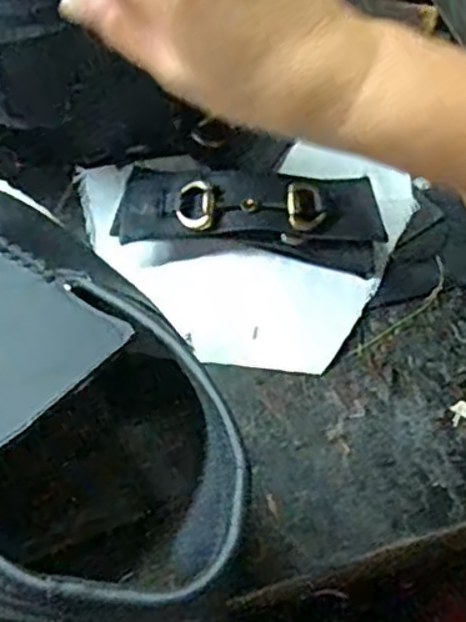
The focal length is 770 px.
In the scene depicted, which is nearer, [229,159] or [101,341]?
[101,341]

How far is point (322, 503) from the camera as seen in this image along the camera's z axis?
1.131 ft

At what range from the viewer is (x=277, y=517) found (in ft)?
1.122

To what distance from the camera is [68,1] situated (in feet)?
1.001

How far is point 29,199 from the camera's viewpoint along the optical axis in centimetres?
39.6

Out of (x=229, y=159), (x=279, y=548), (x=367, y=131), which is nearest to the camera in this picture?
(x=367, y=131)

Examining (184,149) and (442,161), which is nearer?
(442,161)

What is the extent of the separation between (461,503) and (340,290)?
0.386 ft

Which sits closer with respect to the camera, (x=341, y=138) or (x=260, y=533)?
(x=341, y=138)

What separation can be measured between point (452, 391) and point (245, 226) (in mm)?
130

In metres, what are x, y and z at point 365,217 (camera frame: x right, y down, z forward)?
(0.067, -0.047, 0.391)

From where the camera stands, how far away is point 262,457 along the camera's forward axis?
35.7 centimetres

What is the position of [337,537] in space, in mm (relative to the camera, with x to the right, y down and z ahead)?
(47, 100, 338)

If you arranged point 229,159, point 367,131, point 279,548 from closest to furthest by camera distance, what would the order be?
point 367,131 < point 279,548 < point 229,159

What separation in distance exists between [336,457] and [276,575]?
6.0 cm

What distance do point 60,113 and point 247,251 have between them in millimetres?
127

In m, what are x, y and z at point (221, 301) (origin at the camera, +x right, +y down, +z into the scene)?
(-0.006, -0.005, 0.387)

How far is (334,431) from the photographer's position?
0.360 meters

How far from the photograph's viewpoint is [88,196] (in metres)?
0.414

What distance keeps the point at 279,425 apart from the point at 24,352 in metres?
0.126

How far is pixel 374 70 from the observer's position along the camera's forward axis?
0.288m

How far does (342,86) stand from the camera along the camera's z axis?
284 mm

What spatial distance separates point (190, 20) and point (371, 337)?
18.1cm
